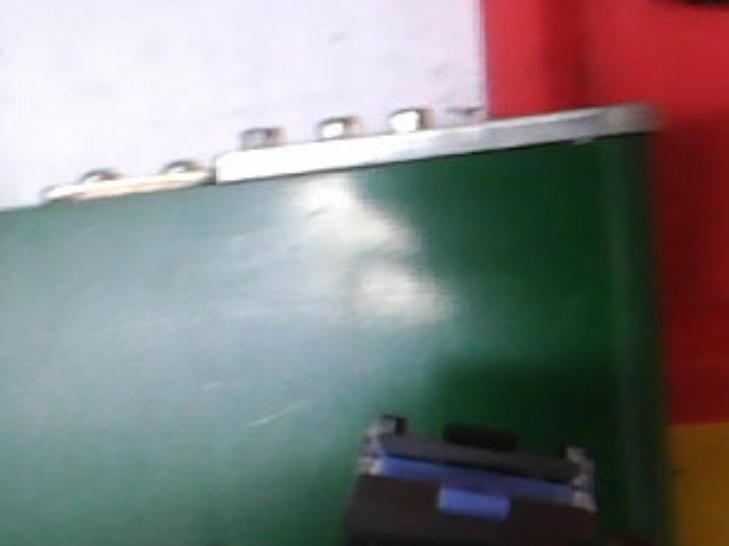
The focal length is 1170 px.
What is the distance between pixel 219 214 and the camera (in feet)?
0.696

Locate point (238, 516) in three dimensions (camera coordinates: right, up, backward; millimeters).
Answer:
(-23, -45, -213)

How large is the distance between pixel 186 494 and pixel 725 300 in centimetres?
13.1

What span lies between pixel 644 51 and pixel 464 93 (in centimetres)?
4.3

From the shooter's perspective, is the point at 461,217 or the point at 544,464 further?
the point at 461,217

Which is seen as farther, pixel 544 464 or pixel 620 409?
pixel 620 409

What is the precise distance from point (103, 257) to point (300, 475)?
2.10 inches

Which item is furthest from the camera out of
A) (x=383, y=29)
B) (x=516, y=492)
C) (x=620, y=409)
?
(x=383, y=29)

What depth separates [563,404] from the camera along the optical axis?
206 mm

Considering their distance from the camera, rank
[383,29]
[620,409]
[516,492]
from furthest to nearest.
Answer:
[383,29] → [620,409] → [516,492]

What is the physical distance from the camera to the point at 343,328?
21.0 centimetres

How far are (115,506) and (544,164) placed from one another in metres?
0.100

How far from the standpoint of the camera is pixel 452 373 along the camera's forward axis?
208 millimetres

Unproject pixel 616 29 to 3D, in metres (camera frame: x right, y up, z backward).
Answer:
(0.058, 0.056, -0.270)

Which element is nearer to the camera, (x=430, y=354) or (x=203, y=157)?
(x=430, y=354)

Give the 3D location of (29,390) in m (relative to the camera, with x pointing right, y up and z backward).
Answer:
(-0.061, -0.022, -0.217)

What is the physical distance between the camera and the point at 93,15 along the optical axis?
288 mm

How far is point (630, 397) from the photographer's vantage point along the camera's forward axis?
0.205m

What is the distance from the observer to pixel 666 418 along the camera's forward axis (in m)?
0.210

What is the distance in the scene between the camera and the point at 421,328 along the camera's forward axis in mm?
209

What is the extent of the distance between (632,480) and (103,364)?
0.322ft

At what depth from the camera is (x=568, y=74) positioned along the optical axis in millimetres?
257

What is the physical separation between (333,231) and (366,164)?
0.013 meters
